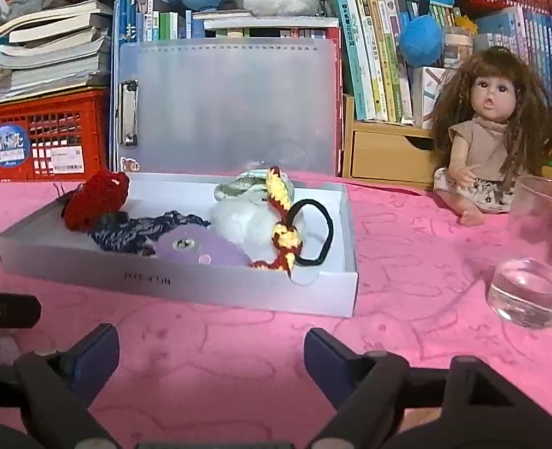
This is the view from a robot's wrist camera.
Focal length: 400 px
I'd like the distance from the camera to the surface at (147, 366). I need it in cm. about 22.0 centimeters
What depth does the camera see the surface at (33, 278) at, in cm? about 30.0 centimeters
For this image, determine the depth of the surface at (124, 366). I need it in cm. about 21.8 centimeters
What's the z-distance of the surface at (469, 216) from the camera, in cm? about 45.6 centimeters
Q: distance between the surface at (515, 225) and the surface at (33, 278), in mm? about 401 millimeters
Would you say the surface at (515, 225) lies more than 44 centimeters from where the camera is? no
